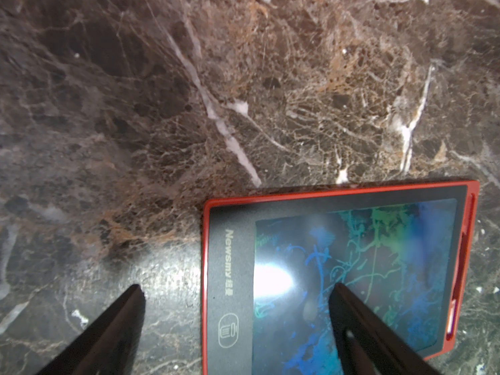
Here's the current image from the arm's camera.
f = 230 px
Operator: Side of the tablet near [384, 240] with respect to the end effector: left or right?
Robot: Right, judging by the image.
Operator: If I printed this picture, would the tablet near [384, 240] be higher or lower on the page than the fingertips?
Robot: In the picture, the tablet near [384, 240] appears higher than the fingertips.
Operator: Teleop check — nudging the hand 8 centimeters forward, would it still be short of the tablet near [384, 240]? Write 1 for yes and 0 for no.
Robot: 0
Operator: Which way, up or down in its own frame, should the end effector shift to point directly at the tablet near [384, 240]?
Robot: It's down in the gripper's frame.
